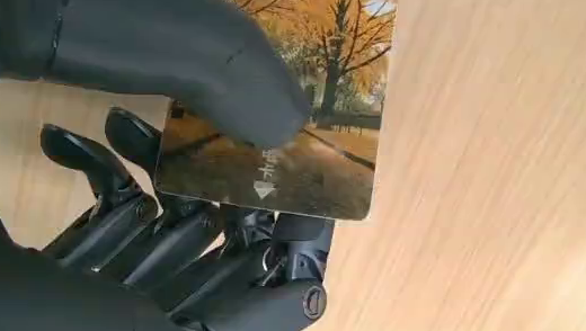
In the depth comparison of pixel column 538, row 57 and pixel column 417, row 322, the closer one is pixel column 538, row 57.
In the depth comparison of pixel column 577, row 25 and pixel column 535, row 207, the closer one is pixel column 577, row 25.
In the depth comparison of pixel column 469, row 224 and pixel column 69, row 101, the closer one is pixel column 69, row 101.
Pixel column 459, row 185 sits 22.7 cm from the camera.
